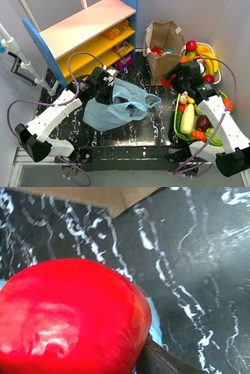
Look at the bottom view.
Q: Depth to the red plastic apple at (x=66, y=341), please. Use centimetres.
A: I'd say 9.8 cm.
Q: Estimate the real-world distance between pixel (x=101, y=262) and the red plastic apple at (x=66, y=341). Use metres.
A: My estimate is 0.309 m.
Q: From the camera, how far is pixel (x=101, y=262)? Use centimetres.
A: I'd estimate 40.4 cm.
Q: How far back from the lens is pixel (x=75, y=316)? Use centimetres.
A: The depth is 10.1 cm.
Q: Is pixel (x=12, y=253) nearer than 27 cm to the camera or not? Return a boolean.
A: False
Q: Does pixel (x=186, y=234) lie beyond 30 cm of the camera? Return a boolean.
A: True
